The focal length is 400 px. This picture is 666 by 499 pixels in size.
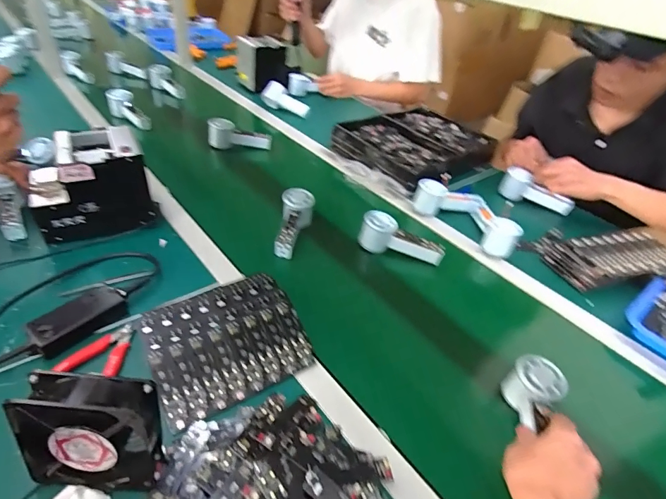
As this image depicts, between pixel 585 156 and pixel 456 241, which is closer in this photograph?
pixel 456 241

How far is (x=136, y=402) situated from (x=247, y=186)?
0.875m

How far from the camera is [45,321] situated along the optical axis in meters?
0.502

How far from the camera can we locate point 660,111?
97.7 cm

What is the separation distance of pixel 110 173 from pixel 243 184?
52.8 centimetres

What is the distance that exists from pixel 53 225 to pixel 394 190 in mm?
695

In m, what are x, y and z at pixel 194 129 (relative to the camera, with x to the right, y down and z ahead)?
(-0.466, -0.401, 1.324)

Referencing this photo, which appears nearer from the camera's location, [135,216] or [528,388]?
[528,388]

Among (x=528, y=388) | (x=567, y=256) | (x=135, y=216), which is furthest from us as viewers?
(x=567, y=256)

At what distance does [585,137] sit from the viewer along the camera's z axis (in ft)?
3.506

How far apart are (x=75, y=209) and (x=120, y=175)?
0.093 metres

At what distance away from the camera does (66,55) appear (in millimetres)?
1463

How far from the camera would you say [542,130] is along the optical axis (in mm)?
1089

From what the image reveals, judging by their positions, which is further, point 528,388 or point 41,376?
point 528,388

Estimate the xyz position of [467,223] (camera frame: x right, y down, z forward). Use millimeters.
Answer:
(297, -58, 916)

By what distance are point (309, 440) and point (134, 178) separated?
0.519 metres

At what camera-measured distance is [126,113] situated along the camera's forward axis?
112.5 centimetres

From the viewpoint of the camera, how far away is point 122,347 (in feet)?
1.699

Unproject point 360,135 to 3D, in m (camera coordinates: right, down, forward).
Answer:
(0.068, -0.297, 1.064)

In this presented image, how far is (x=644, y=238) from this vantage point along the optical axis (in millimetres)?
855

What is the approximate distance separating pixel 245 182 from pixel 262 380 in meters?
0.764

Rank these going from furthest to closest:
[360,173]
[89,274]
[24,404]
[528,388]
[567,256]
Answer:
[360,173] → [567,256] → [89,274] → [528,388] → [24,404]

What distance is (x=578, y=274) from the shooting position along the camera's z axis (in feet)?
2.486
